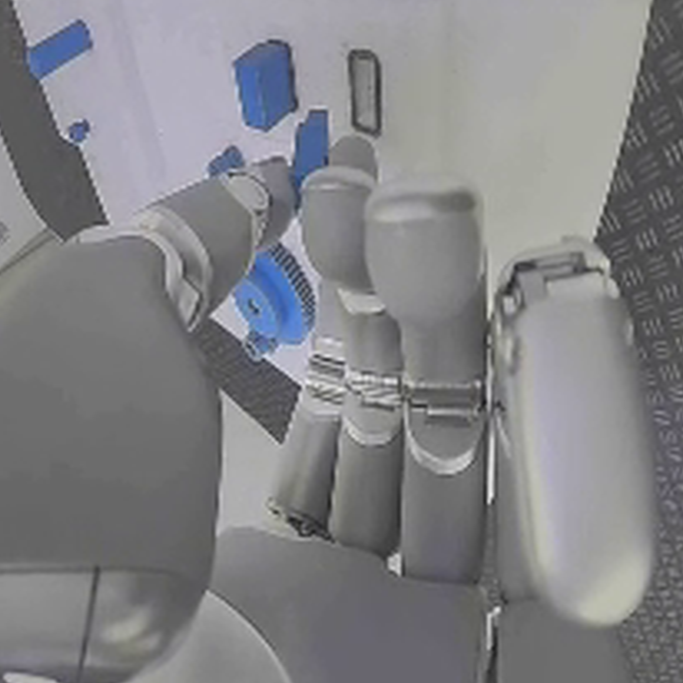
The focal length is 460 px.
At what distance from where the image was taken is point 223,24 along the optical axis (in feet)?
0.50

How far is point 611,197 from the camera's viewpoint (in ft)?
0.39

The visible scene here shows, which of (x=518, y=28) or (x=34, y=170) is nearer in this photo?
(x=518, y=28)

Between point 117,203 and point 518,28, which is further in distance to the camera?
point 117,203

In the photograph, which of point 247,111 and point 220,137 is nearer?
point 247,111

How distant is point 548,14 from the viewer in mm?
95

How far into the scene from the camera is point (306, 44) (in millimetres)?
137

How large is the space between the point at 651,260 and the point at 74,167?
0.46m

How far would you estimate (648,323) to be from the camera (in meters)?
0.13

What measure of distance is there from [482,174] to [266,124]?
0.07 meters

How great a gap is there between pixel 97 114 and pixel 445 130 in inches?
9.30

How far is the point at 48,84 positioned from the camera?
273mm

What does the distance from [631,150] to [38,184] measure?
665mm

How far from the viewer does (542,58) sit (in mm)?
102

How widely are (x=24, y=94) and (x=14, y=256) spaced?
1.33 meters

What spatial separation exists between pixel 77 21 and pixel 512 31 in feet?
0.74

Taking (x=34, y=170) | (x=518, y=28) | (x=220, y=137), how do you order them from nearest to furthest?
(x=518, y=28) < (x=220, y=137) < (x=34, y=170)

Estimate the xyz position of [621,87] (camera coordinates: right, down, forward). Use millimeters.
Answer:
(73, -47, 96)

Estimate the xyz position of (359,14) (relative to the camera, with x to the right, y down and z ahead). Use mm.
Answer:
(8, -77, 120)

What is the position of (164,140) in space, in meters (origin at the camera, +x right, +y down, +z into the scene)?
(-0.103, -0.095, 0.238)

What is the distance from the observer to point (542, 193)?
12.6 centimetres

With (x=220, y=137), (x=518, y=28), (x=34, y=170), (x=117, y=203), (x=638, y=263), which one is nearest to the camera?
(x=518, y=28)

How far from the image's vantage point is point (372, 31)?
0.398ft
